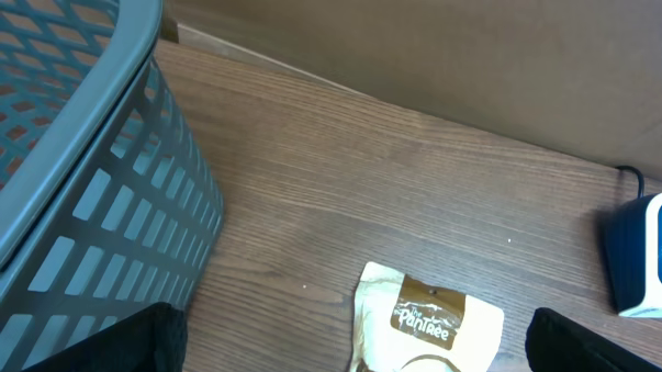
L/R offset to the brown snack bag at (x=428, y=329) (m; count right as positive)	0.076
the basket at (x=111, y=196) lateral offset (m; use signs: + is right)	-0.127
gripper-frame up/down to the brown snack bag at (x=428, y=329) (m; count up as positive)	-0.203
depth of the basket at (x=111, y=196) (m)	0.187
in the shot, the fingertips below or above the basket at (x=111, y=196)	below
